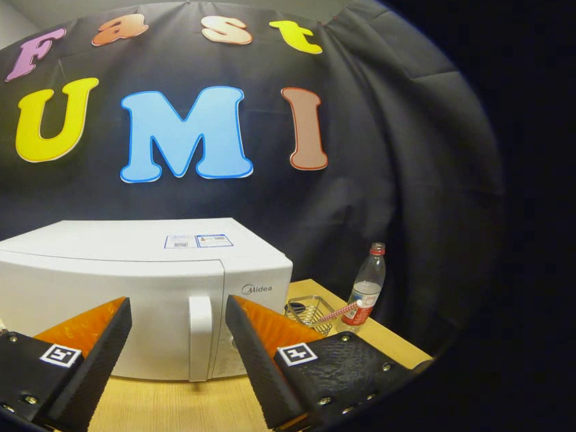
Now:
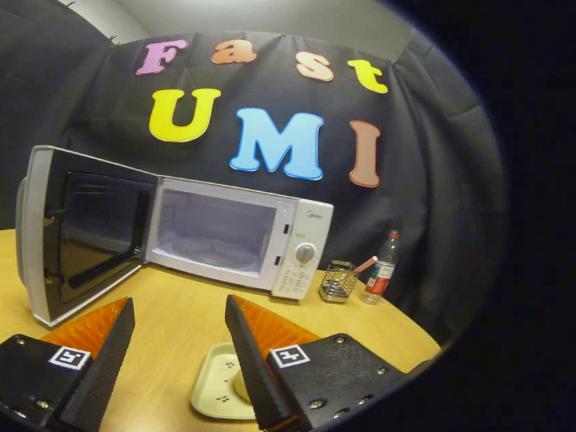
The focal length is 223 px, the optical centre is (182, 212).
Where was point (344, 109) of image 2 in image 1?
[270, 75]
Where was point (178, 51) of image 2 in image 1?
[54, 42]
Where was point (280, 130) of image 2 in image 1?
[183, 115]
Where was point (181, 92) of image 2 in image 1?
[50, 91]
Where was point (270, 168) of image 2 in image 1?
[178, 172]
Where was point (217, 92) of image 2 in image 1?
[94, 80]
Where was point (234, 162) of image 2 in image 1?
[126, 174]
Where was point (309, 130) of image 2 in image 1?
[224, 108]
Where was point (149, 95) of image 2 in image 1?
[16, 104]
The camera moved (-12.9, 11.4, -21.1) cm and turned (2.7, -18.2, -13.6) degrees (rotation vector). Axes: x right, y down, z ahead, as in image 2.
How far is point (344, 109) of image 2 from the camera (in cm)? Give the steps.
Same point in image 1: (270, 75)
Lens distortion: too large to triangulate
Depth by eye ≈ 63.6 cm
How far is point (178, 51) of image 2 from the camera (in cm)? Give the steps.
Same point in image 1: (54, 42)
Lens distortion: too large to triangulate
Depth by eye ≈ 91.3 cm
